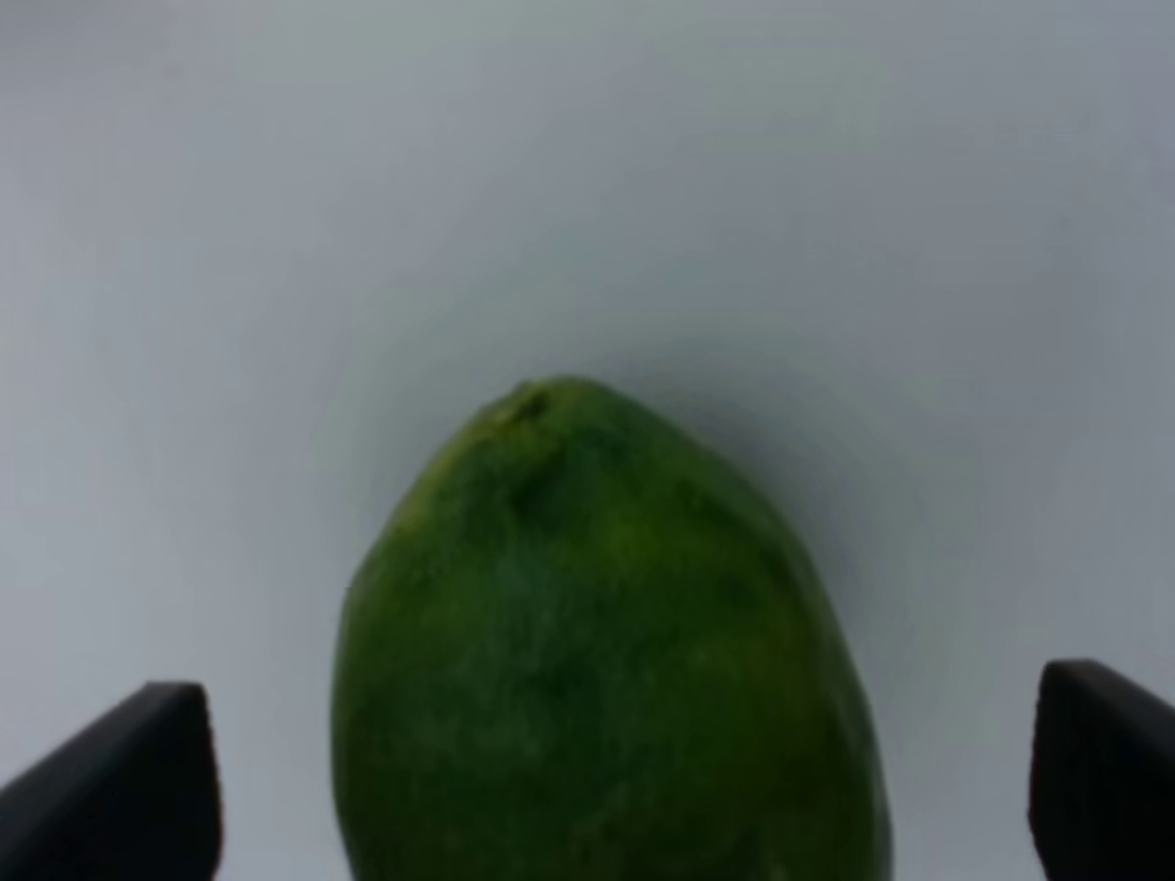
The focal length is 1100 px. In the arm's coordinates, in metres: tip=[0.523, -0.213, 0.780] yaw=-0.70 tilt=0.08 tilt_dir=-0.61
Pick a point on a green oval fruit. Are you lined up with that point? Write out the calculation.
Green oval fruit: pixel (606, 643)
Where the gripper would land: (629, 731)
Error right in the image: about -0.003 m
Error up in the image: about 0.018 m
Image right, in the arm's axes = (cos(yaw), sin(yaw)) = (cos(-0.70), sin(-0.70)) = (0.765, -0.644)
Image up, in the arm's axes = (-sin(yaw), cos(yaw)) = (0.644, 0.765)
Move = error right * image right + error up * image up = -0.003 * (0.765, -0.644) + 0.018 * (0.644, 0.765) = (0.009, 0.016) m
Target = tip + move = (0.523, -0.213) + (0.009, 0.016) = (0.532, -0.197) m
Distance to move = sqrt(0.009^2 + 0.016^2) = 0.018 m
Lined up (within 0.02 m)? 0.018 < 0.02, so yes
